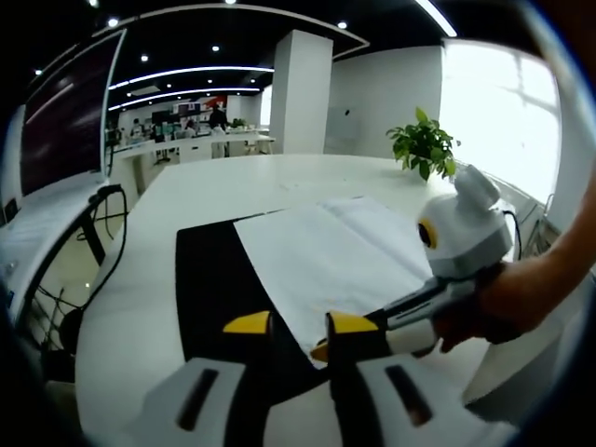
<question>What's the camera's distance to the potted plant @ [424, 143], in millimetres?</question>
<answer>Depth: 755 mm.</answer>
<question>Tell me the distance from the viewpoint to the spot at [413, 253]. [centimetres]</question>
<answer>Depth: 28.9 cm.</answer>
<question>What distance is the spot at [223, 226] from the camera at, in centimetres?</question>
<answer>Close to 34.7 cm.</answer>
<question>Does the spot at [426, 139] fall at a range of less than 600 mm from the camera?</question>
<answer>No.</answer>
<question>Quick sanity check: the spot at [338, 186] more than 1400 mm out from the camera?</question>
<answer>No.</answer>
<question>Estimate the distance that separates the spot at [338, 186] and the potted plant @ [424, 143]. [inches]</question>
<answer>22.4 in</answer>
